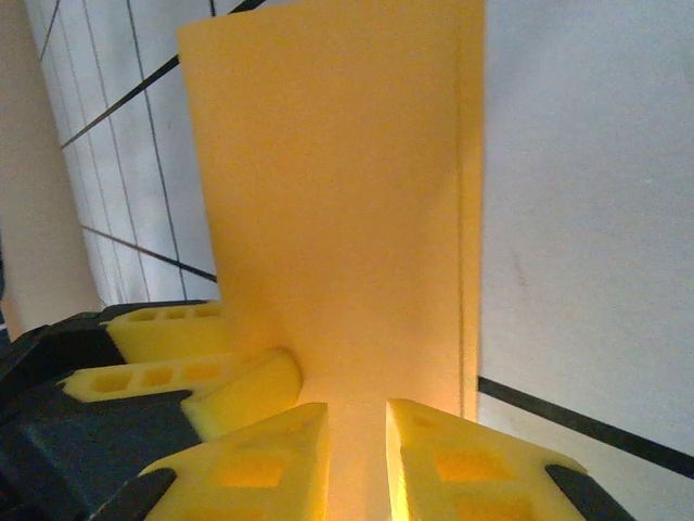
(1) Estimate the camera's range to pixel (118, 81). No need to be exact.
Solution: 27 cm
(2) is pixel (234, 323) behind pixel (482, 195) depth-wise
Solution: Yes
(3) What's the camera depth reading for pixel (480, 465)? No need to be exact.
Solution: 7 cm
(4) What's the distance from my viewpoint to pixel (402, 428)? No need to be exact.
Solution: 8 cm
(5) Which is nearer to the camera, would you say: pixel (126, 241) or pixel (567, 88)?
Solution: Pixel (567, 88)
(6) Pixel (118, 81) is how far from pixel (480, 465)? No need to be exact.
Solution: 30 cm
